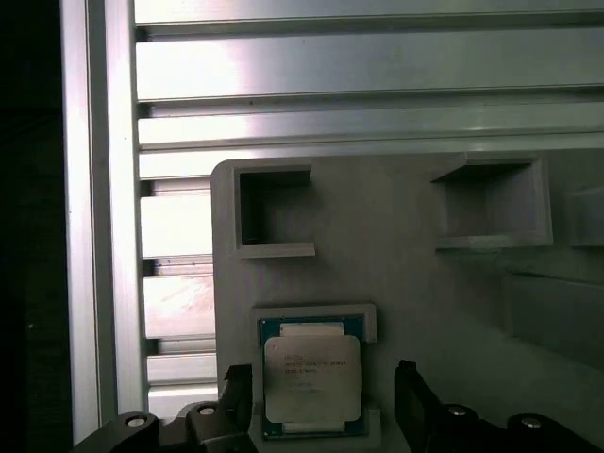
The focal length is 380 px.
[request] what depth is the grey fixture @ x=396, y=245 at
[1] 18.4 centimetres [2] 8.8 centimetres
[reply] [1]
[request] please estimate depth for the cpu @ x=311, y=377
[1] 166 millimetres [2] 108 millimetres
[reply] [1]
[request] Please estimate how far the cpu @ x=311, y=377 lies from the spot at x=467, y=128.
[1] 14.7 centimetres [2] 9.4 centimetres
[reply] [1]
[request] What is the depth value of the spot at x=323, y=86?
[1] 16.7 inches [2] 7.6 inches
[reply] [2]
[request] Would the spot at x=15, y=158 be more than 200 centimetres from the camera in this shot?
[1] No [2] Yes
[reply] [1]
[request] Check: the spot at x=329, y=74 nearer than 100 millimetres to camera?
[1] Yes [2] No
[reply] [2]
